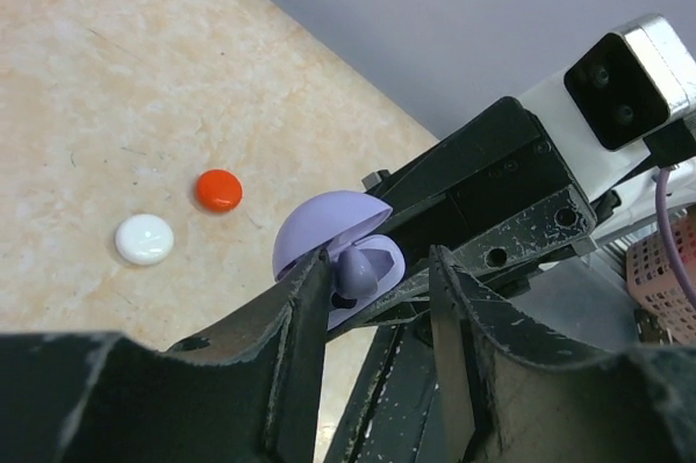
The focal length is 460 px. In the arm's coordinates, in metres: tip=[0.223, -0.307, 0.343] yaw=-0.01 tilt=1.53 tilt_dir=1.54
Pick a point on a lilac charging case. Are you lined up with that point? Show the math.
Lilac charging case: at (337, 221)
Going straight down, the gripper lands at: (372, 265)
Gap right in the picture: about -0.017 m
Gap up in the picture: about 0.006 m
Picture right, in the arm's axes = (cos(yaw), sin(yaw)) = (cos(-0.01), sin(-0.01)) = (1.000, -0.010)
Picture up, in the arm's axes = (-sin(yaw), cos(yaw)) = (0.010, 1.000)
Move = gap right * picture right + gap up * picture up = -0.017 * (1.000, -0.010) + 0.006 * (0.010, 1.000) = (-0.017, 0.006) m
Target = tip + move = (0.223, -0.307) + (-0.017, 0.006) = (0.206, -0.301) m
Distance to move = sqrt((-0.017)^2 + 0.006^2) = 0.018 m
Lined up (within 0.02 m)? 0.018 < 0.02, so yes
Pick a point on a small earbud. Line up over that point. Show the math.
Small earbud: at (357, 276)
Going straight down, the gripper lands at: (372, 265)
Gap right in the picture: about -0.005 m
Gap up in the picture: about -0.006 m
Picture right, in the arm's axes = (cos(yaw), sin(yaw)) = (cos(-0.01), sin(-0.01)) = (1.000, -0.010)
Picture up, in the arm's axes = (-sin(yaw), cos(yaw)) = (0.010, 1.000)
Move = gap right * picture right + gap up * picture up = -0.005 * (1.000, -0.010) + (-0.006) * (0.010, 1.000) = (-0.005, -0.006) m
Target = tip + move = (0.223, -0.307) + (-0.005, -0.006) = (0.218, -0.313) m
Distance to move = sqrt((-0.005)^2 + (-0.006)^2) = 0.008 m
Lined up to begin with (within 0.02 m)? 0.008 < 0.02, so yes
